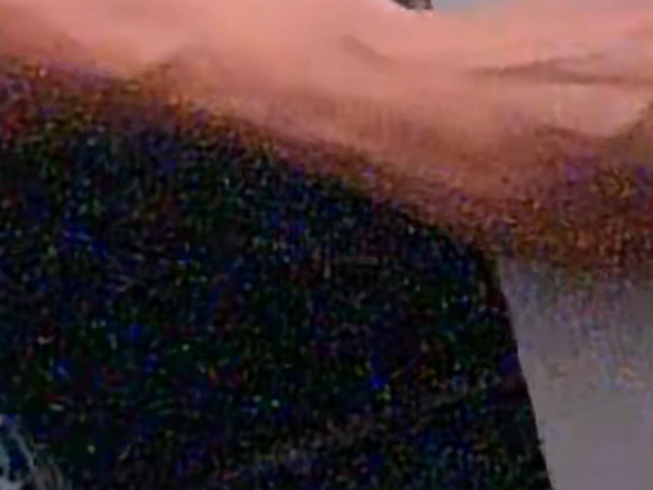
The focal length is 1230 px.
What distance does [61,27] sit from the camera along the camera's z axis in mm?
304

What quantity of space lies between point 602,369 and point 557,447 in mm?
25

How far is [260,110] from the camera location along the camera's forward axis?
28.8 centimetres

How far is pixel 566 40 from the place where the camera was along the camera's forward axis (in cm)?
27.8

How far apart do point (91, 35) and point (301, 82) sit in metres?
0.055

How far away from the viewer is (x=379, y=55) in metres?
0.283

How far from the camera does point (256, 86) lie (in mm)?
288

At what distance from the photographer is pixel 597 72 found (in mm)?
272

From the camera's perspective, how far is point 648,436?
33.4 centimetres

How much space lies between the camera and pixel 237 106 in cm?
28.9

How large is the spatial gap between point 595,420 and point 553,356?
0.021 metres

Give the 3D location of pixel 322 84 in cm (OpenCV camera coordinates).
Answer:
(-0.1, -3.7, 28.5)

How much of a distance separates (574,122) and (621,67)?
0.67 inches

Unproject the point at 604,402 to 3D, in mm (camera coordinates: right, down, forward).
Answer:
(77, 43, 337)

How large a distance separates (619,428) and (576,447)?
0.013 meters

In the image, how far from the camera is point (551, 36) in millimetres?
279

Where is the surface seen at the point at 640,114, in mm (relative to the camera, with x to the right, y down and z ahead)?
(69, -29, 266)
